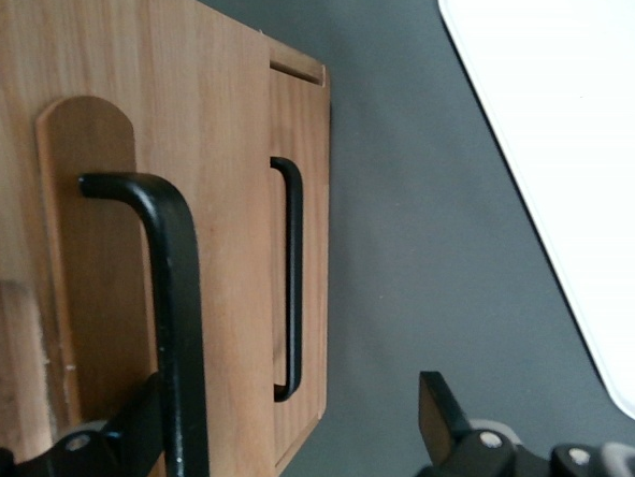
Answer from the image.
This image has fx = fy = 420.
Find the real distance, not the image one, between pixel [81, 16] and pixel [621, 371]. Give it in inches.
15.7
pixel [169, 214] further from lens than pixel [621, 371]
no
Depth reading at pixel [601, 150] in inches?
11.6
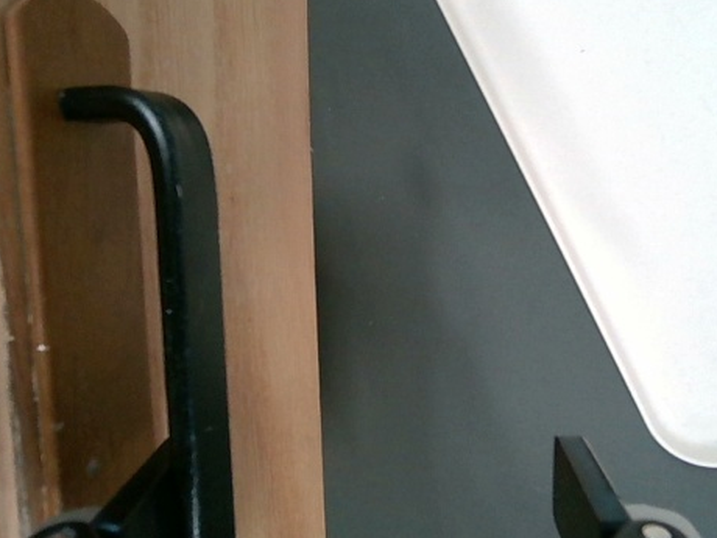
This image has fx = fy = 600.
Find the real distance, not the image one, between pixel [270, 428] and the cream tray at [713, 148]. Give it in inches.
10.8
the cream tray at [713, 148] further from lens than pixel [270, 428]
yes
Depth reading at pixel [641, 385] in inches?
13.7
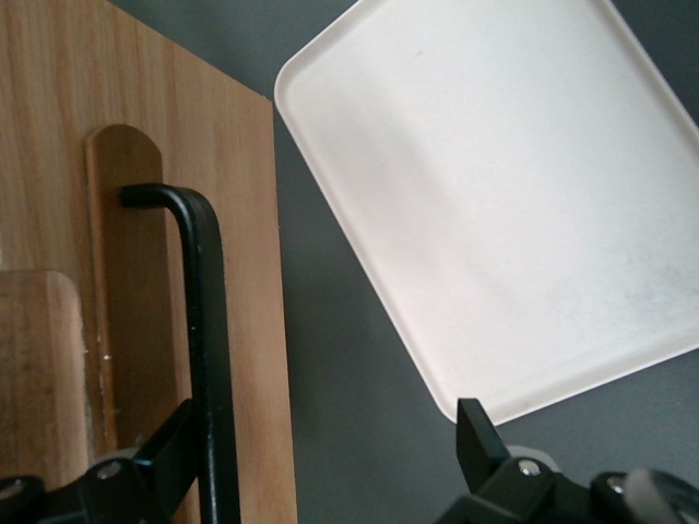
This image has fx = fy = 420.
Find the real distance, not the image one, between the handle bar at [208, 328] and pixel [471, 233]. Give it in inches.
11.1
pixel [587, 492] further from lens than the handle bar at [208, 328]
no
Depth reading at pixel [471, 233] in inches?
14.4
